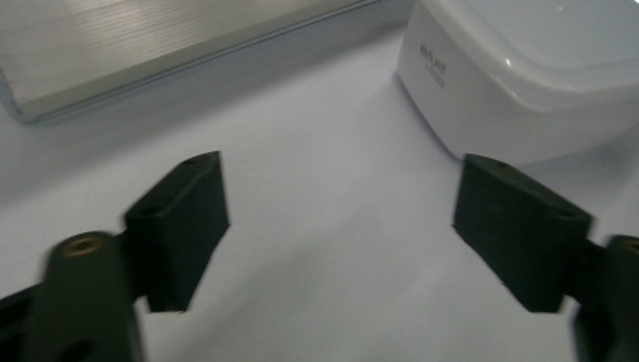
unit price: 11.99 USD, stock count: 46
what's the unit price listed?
The unit price is 11.99 USD.
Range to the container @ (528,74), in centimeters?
13.2
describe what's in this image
A wrist camera view of two dark gripper fingers over a pale surface, with a white plastic box at the top right and part of a flat, light grey-brown panel-like object at the top left.
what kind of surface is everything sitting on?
A plain, pale white-grey surface
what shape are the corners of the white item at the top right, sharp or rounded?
Rounded corners
